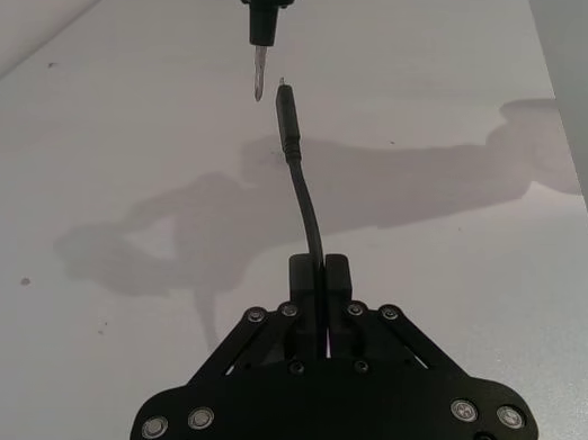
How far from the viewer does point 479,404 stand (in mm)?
103

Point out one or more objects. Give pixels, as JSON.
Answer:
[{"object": "cable", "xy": [308, 207]}]

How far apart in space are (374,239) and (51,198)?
0.263 m

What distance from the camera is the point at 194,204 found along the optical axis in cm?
35.5

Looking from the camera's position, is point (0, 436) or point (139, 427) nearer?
point (139, 427)

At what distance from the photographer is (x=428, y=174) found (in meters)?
0.365

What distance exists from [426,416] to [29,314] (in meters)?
0.285

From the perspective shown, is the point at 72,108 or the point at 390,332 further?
the point at 72,108

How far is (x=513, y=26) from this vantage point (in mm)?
527

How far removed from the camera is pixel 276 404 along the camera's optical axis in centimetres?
10.5

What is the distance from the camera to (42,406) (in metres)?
0.254

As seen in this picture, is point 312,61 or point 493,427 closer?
point 493,427

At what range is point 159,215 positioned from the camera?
1.144ft

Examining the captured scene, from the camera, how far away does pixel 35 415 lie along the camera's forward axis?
9.86 inches

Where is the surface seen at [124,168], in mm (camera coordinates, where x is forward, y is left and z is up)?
(387, 146, 44)

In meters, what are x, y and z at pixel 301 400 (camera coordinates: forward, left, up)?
(0.106, -0.002, -0.044)

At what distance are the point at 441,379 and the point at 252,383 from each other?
0.157 ft

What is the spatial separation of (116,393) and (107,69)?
1.228 feet
